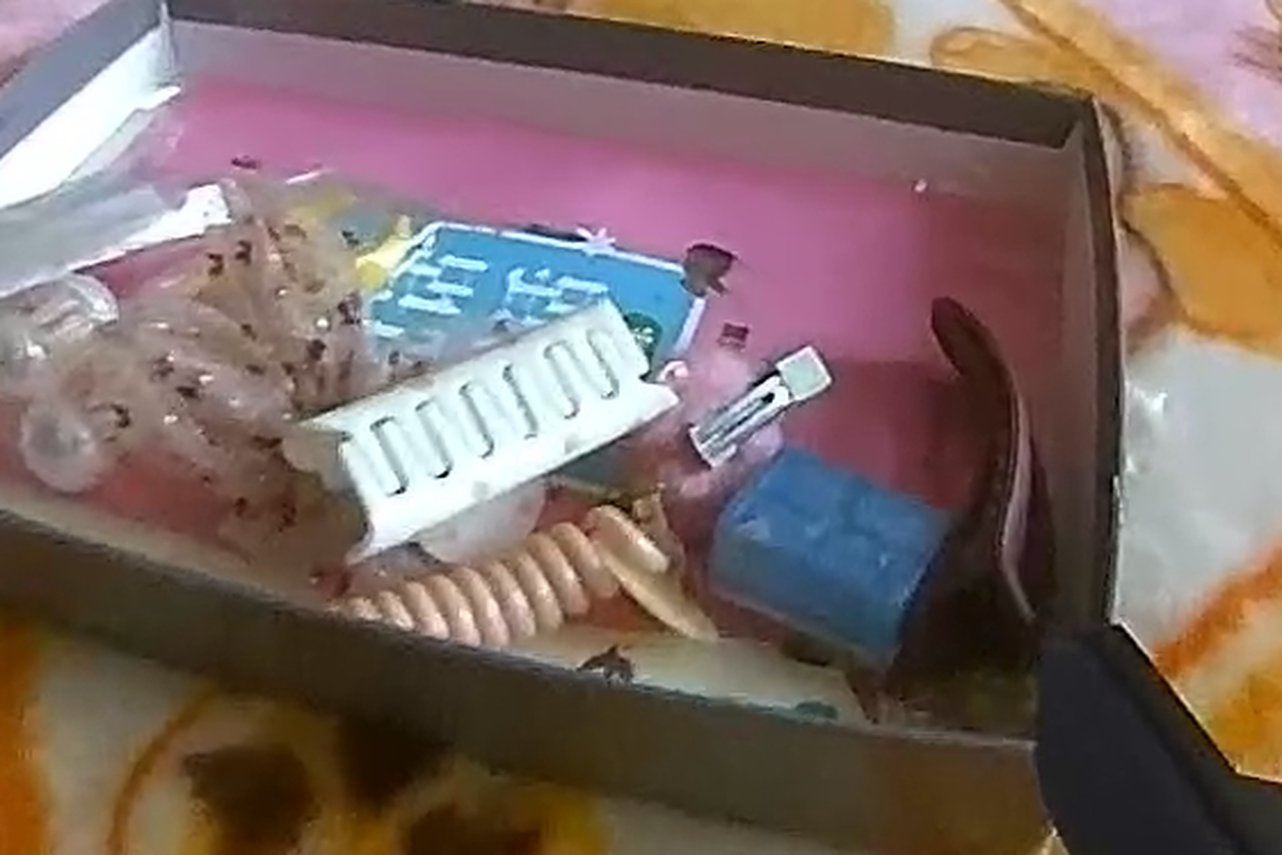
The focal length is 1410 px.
The camera is separated from the white comb-like clip at [471, 428] by 26.1 centimetres.
The estimated width of the white comb-like clip at [471, 428] is 2.7 centimetres.
Relative to the camera, the shallow grey box sits at a depth of 21.5 centimetres.
